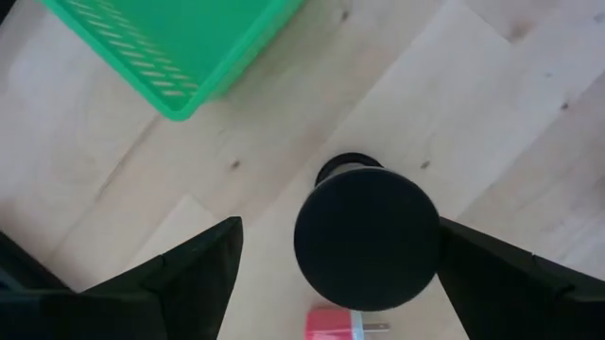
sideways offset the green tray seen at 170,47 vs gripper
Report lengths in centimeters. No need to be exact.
9 centimeters to the left

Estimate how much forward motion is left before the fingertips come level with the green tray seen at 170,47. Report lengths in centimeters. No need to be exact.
11 centimeters

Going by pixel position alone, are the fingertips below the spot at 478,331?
no

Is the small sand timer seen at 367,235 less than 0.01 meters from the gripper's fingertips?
no

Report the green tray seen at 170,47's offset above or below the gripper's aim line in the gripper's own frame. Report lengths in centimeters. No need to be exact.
6 centimeters up

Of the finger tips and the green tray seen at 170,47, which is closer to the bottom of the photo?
the finger tips

